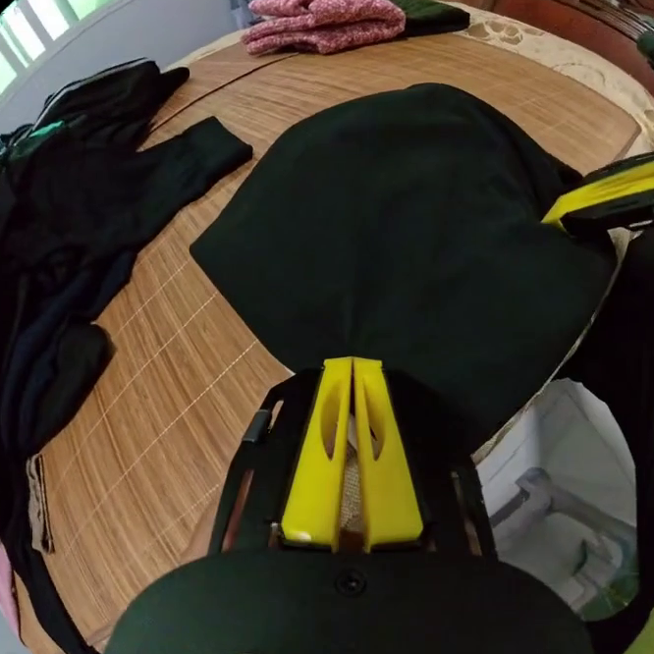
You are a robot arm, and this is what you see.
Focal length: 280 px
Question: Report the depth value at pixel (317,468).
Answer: Roughly 7.1 centimetres

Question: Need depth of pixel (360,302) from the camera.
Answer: Roughly 17.6 centimetres

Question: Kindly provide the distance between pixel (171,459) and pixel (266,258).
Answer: Roughly 18.3 centimetres

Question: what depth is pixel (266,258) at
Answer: Roughly 19.5 centimetres

